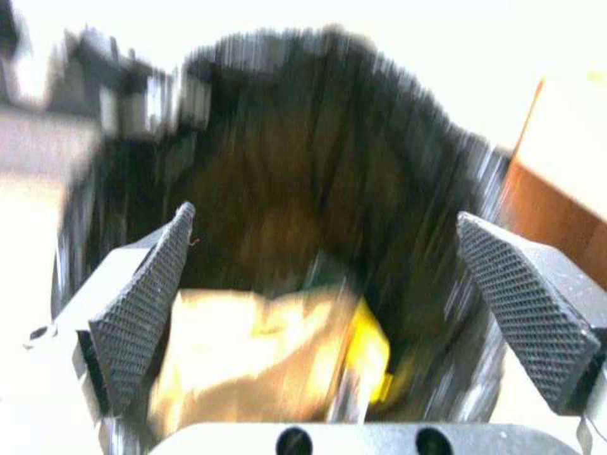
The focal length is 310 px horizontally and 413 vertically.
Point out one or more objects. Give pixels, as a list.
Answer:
- brown paper bag (239, 360)

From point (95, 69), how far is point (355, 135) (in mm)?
177

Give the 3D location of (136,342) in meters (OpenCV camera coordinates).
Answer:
(-0.047, 0.025, 0.086)

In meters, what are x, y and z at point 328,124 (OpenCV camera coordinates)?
(0.020, -0.063, 0.255)

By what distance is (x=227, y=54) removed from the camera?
224 millimetres

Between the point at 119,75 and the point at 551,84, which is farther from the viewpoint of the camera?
the point at 551,84

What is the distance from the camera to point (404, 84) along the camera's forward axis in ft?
0.689

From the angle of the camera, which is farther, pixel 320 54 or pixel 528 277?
pixel 320 54

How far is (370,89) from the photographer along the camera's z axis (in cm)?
22.5

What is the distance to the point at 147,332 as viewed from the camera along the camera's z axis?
91mm

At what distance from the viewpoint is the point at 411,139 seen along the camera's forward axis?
21.9cm

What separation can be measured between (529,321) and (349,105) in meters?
0.185

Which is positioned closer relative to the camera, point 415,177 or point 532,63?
point 415,177

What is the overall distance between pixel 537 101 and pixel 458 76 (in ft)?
0.715

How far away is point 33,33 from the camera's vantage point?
14.9 cm

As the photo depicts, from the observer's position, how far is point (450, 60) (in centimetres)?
70.3

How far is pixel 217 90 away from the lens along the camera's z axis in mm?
232

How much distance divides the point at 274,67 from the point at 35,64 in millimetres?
143
